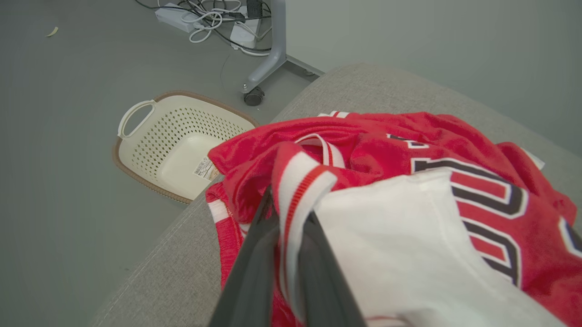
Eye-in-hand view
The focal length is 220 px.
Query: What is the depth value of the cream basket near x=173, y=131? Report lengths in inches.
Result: Somewhere near 24 inches.
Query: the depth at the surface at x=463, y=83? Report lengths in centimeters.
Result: 47 centimeters, roughly.
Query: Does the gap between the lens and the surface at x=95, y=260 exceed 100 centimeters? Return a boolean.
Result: false
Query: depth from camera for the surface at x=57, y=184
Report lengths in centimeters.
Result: I'd say 62 centimeters.
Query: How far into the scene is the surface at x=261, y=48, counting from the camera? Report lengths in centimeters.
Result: Maybe 88 centimeters.
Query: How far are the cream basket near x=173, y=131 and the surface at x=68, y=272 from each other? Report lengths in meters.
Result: Looks like 0.41 meters.
